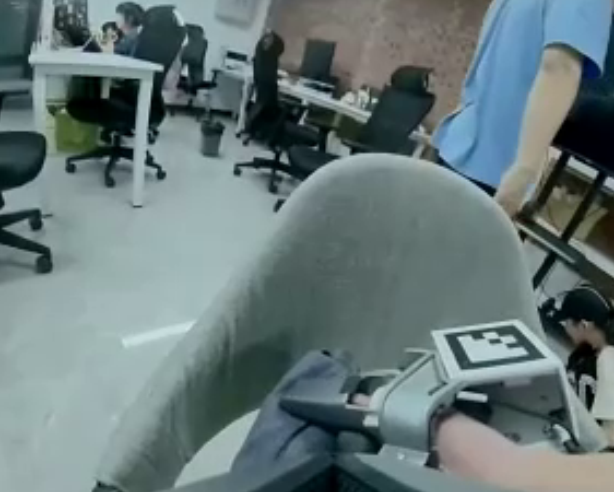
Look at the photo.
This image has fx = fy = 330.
In this image, the depth of the surface at [368, 416] is roughly 0.17 m.
In terms of distance to the camera, between the surface at [309, 106] and the surface at [276, 90] the larger belongs to the surface at [309, 106].
The depth of the surface at [25, 366] is 0.73 m.
